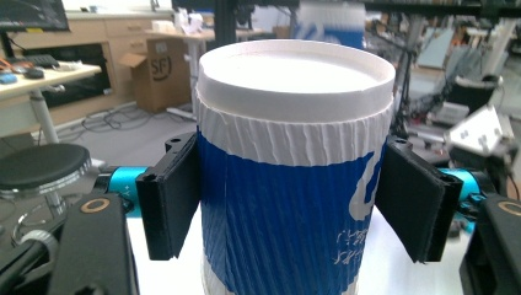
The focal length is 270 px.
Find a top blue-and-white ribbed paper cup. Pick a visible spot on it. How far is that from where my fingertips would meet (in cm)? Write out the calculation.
Where the fingertips would meet: at (285, 161), depth: about 11.2 cm
Top blue-and-white ribbed paper cup: at (294, 103), depth: about 6.2 cm
Ahead = object depth - fingertip depth = 6.2 - 11.2 = -5.0 cm
Right of the fingertips: about -0.3 cm
Down from the fingertips: about -1.7 cm
Straight-line distance = sqrt(ahead^2 + right^2 + down^2) = sqrt((-5.0)^2 + (-0.3)^2 + (-1.7)^2) = 5.3 cm
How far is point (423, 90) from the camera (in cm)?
349.7
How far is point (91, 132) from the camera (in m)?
2.06
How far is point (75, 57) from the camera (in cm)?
211.5
